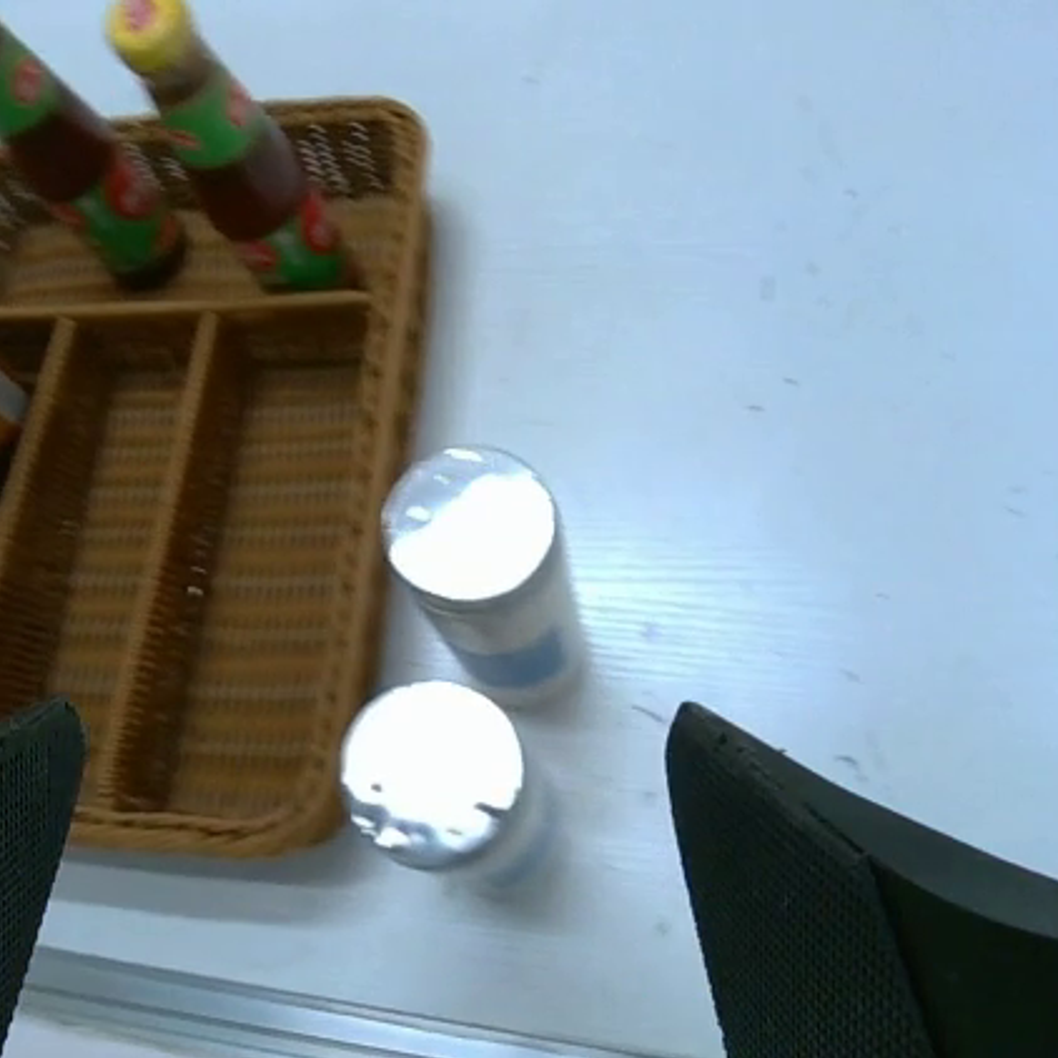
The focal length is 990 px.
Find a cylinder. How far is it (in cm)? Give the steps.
Pixel: (475, 545)
Edges: (429, 620), (559, 526)
Apparent span = √((559 − 429)² + (620 − 526)²) = 160 px
Physical span ≈ 5.5 cm
Depth = focal length × physical span ÷ apparent span = 990 × 5.5 ÷ 160 = 34.0 cm
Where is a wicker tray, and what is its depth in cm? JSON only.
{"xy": [179, 557], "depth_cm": 47.3}
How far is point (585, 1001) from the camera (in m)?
0.409
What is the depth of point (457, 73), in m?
0.589
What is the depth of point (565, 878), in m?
0.427
